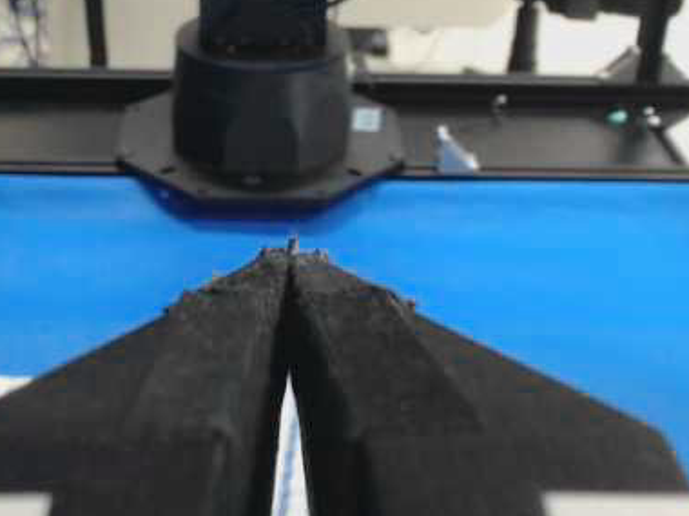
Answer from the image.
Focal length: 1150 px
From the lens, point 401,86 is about 961 mm away.
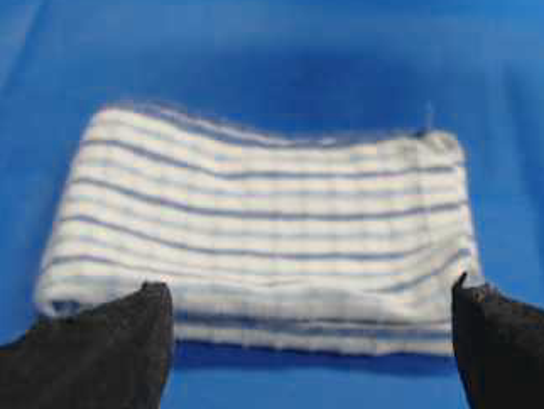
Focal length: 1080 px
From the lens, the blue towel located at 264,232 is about 493 mm away.
